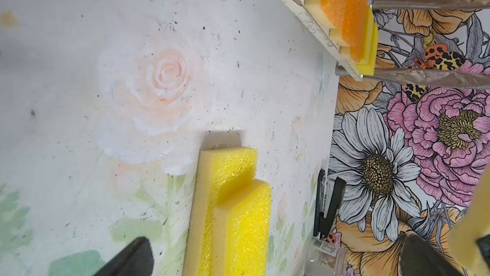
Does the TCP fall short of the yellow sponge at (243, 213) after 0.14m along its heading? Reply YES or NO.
NO

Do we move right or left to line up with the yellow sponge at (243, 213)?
left

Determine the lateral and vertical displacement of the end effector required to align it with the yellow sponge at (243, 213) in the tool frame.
left: 0.032m, down: 0.089m

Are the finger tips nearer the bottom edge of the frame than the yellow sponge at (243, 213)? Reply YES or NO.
YES

